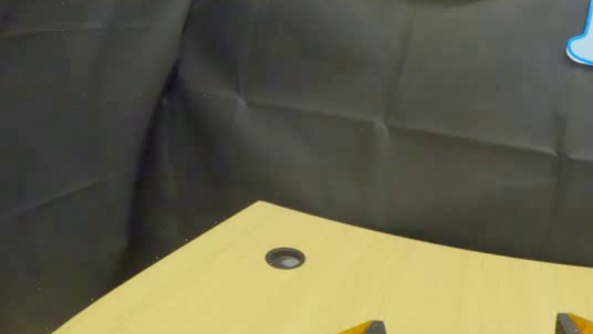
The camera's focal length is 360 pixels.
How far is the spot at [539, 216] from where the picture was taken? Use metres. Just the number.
0.56
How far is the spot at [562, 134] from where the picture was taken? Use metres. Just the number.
0.51
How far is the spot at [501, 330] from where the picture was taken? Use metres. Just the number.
0.36
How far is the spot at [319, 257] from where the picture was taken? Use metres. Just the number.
0.59
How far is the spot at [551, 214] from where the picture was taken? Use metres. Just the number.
0.55
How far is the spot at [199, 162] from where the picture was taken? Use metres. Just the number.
1.02
